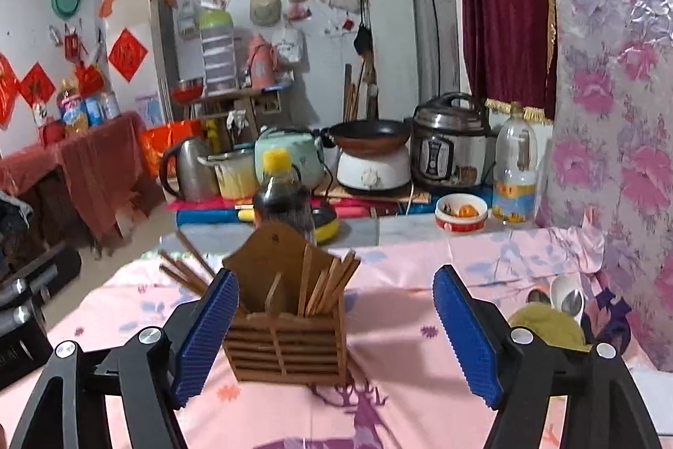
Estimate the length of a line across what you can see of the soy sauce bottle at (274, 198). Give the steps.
True size: about 7.0 cm
Edge pixels: (253, 200), (310, 195)
Size in pixels = sqrt((310 - 253)^2 + (200 - 195)^2) = 57 px
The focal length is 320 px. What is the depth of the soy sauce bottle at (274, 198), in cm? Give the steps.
Distance from the camera = focal length * true size / size in pixels = 320 * 7.0 / 57 = 39.3 cm
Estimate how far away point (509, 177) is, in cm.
63.8
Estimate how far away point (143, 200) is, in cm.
200.4
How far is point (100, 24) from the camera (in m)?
2.061
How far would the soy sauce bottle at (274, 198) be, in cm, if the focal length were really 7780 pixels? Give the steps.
Distance from the camera = focal length * true size / size in pixels = 7780 * 7.0 / 57 = 955.4 cm
